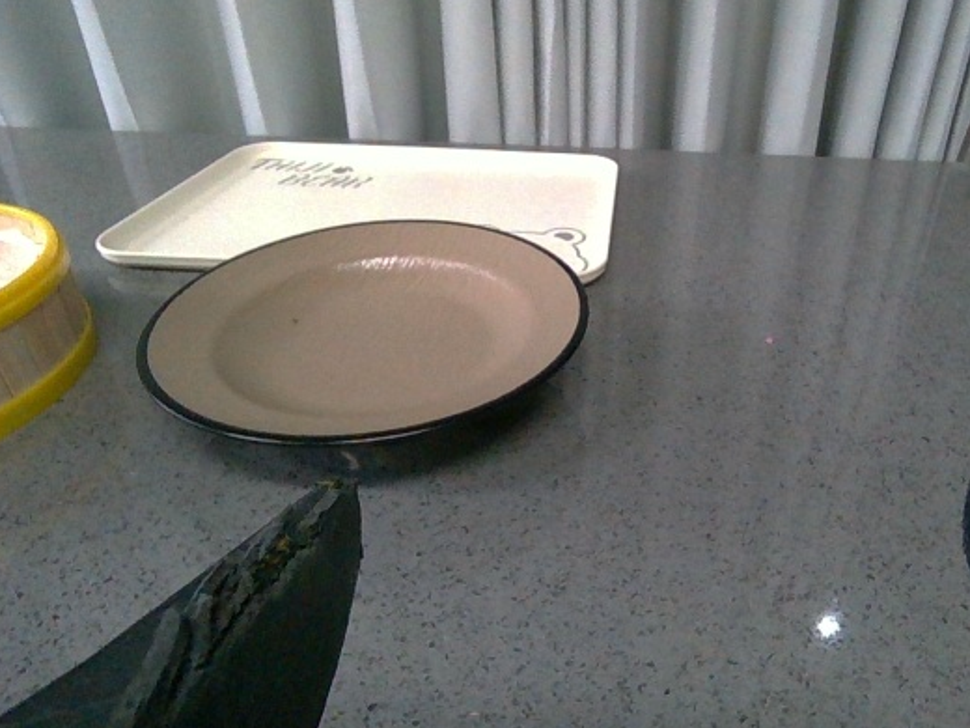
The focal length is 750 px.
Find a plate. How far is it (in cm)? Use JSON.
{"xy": [359, 333], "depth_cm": 41.9}
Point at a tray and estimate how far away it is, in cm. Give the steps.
Pixel: (269, 193)
Opposite edges: (151, 203), (613, 216)
Span in the image = sqrt((613 - 151)^2 + (216 - 203)^2) = 462 px
Actual span: about 37.8 cm
Depth = focal length * actual span / span in the image = 750 * 37.8 / 462 = 61.4 cm
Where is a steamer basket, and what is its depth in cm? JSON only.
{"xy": [40, 316], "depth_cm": 37.7}
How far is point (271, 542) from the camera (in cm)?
8.2
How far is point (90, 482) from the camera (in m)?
0.341
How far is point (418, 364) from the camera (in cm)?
39.3
